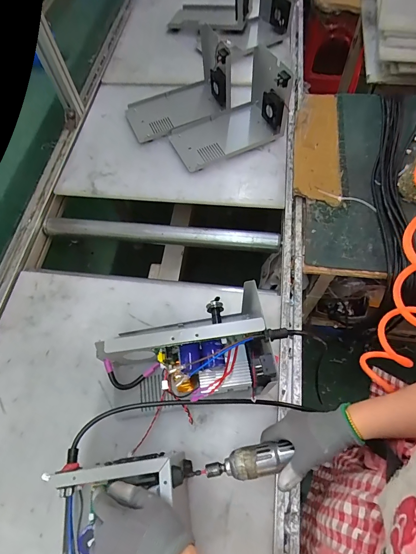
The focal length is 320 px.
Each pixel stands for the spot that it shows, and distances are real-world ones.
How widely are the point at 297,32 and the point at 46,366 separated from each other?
1.135 meters

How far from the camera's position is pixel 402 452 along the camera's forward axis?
0.411 metres

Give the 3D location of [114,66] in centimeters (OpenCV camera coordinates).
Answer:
(-29.7, -67.1, 101.7)

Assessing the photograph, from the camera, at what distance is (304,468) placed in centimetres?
42.5

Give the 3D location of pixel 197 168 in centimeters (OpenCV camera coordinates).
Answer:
(-2.7, -27.8, 81.7)

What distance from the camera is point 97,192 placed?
2.658 ft

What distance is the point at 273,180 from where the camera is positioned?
0.801 metres

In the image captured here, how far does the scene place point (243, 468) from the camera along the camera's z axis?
0.456 metres

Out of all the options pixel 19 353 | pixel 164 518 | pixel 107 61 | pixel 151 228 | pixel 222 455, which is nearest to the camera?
pixel 164 518

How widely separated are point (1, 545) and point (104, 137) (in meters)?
0.888

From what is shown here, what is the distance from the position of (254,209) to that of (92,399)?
54.7 cm

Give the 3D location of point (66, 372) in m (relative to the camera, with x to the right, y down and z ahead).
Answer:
(-0.279, 0.189, 0.631)

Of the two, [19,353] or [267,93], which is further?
[267,93]

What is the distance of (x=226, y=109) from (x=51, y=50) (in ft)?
1.467

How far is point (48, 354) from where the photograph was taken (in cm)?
64.4

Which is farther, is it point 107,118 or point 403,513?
point 107,118

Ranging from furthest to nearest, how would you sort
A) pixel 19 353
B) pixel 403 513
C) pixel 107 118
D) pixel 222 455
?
1. pixel 107 118
2. pixel 19 353
3. pixel 222 455
4. pixel 403 513

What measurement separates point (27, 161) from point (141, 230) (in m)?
0.368

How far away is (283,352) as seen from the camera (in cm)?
62.3

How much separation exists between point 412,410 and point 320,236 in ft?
1.398

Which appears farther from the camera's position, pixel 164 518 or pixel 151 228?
pixel 151 228

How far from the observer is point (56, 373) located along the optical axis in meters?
0.631

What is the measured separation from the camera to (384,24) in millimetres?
939
